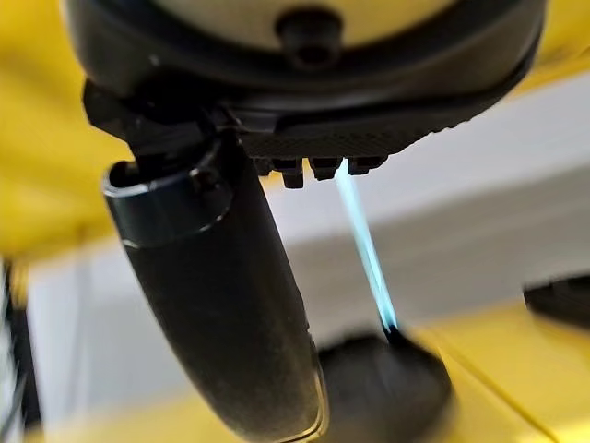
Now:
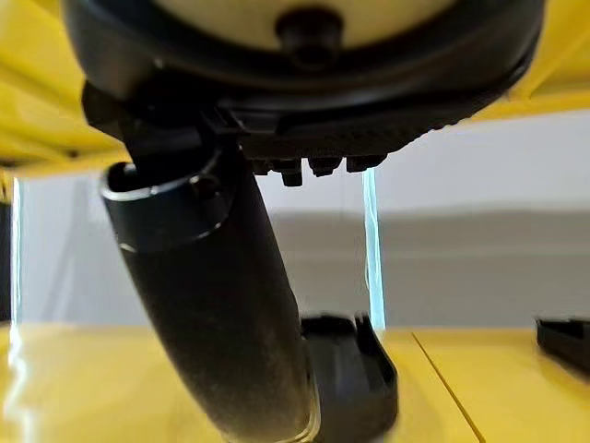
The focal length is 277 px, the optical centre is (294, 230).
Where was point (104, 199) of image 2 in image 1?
on the gripper
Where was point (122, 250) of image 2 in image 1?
on the gripper
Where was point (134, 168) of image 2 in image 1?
on the gripper
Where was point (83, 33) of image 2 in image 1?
on the gripper
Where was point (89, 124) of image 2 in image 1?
on the gripper
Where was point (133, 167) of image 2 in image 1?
on the gripper
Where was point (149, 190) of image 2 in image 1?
on the gripper
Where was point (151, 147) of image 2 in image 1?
on the gripper
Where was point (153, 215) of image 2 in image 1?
on the gripper
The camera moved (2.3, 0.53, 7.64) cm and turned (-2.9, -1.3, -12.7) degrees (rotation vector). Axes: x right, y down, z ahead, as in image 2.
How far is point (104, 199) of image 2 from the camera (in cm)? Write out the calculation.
Match in image 1: it moves with the camera, so can't triangulate
Estimated depth ≈ 5.7 cm
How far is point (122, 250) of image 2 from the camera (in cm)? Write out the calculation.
Match in image 1: it moves with the camera, so can't triangulate
Estimated depth ≈ 5.9 cm
